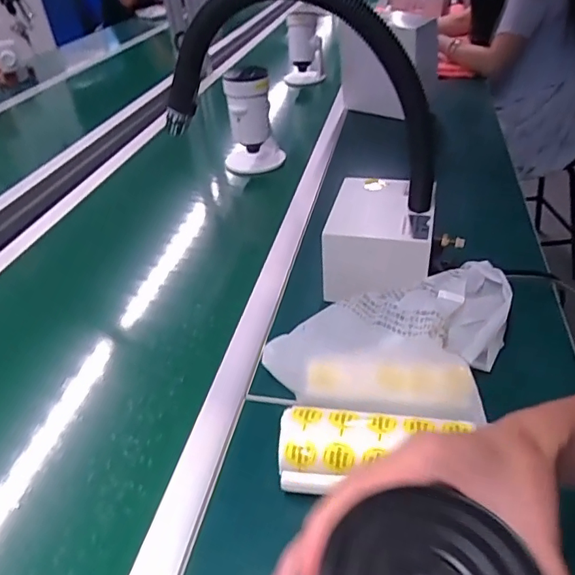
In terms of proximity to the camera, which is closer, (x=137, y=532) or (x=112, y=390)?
(x=137, y=532)

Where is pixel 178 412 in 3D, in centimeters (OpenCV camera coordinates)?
(-11.5, 13.2, 54.2)

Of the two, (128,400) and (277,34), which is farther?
(277,34)

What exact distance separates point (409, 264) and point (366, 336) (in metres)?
0.104

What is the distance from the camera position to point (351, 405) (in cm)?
51.3

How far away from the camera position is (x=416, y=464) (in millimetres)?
236

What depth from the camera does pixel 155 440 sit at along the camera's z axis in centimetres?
51.5

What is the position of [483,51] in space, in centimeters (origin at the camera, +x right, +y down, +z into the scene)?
(48.0, -57.7, 125.5)

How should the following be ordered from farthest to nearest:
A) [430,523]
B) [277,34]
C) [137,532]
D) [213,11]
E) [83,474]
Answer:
1. [277,34]
2. [213,11]
3. [83,474]
4. [137,532]
5. [430,523]

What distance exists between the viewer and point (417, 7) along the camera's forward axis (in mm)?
1865

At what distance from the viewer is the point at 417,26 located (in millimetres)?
1027

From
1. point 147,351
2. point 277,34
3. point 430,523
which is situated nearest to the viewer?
point 430,523

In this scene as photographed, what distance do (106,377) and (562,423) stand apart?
470 millimetres

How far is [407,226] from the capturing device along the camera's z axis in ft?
2.003

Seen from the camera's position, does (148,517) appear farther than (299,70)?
No

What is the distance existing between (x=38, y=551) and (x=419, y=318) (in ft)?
1.366

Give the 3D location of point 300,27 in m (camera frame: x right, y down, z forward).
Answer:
(0.037, -0.716, 1.411)

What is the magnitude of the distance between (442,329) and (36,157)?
6.134 feet

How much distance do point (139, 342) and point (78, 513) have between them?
0.722 ft

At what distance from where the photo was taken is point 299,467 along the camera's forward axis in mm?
432

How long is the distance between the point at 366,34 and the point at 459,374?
0.358m

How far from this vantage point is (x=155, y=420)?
53.6cm

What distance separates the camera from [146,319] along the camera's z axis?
0.674m
